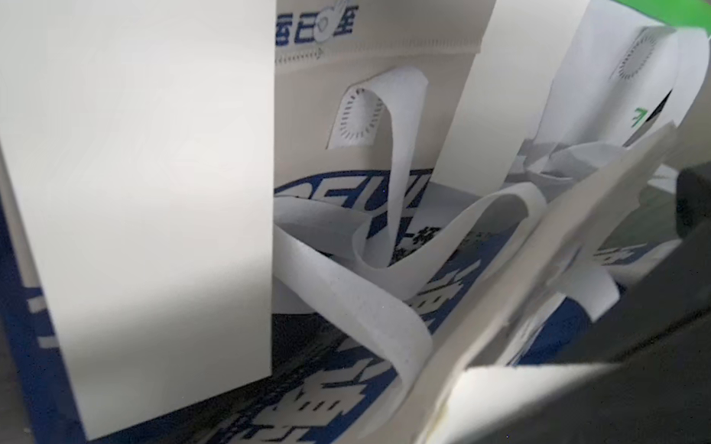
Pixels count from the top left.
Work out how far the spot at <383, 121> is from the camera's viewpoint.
219mm
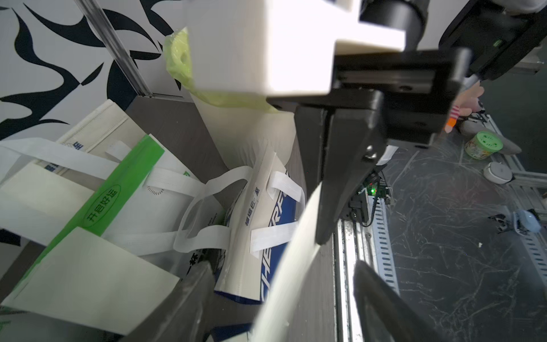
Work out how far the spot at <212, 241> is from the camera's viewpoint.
232mm
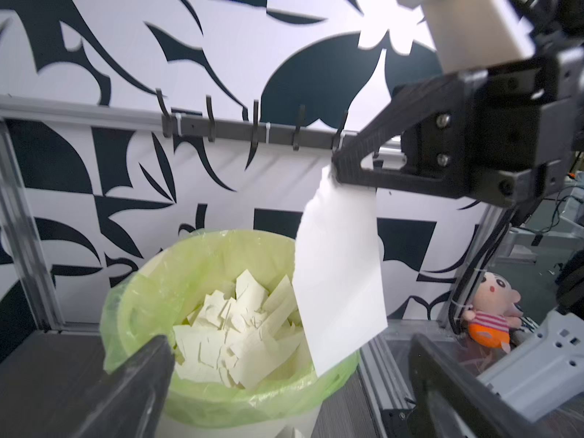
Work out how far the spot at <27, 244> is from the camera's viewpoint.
499mm
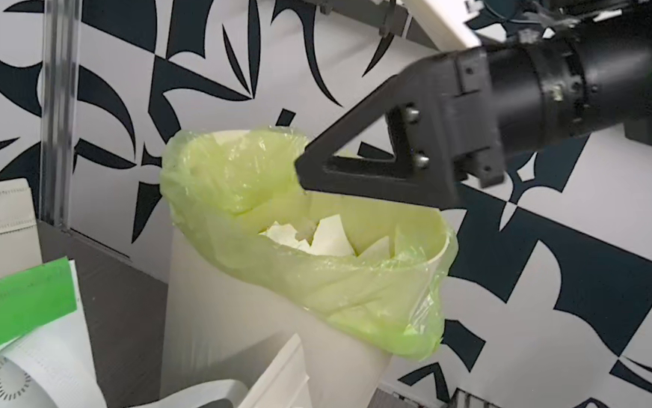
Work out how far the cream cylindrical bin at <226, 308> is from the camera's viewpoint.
399mm
